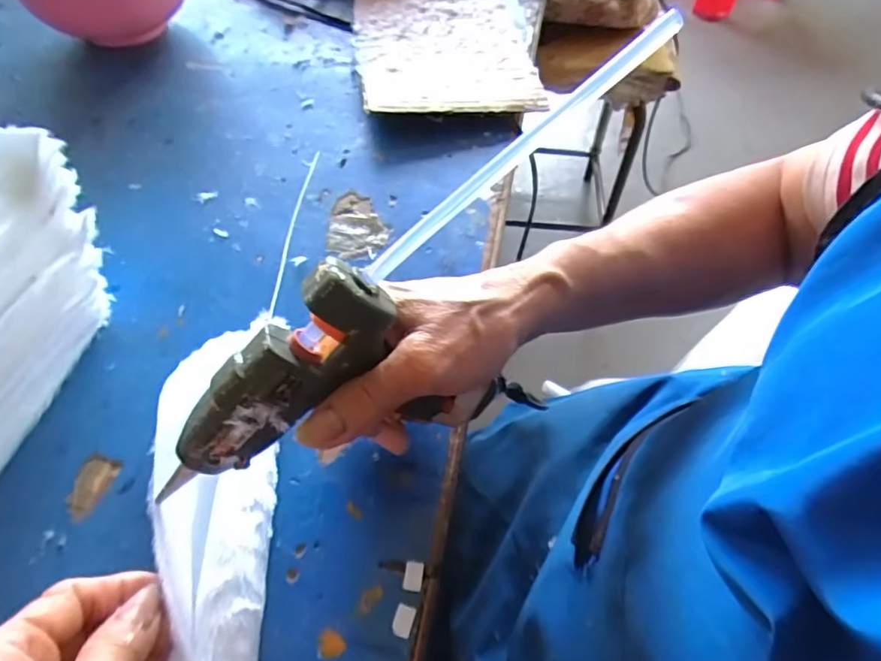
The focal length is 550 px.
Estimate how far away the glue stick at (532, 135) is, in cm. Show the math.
Edges: (370, 279), (680, 15)
Real size ≈ 15.3 cm
Apparent size = sqrt((680 - 370)^2 + (279 - 15)^2) = 407 px
Distance = focal length * real size / apparent size = 550 * 15.3 / 407 = 20.7 cm
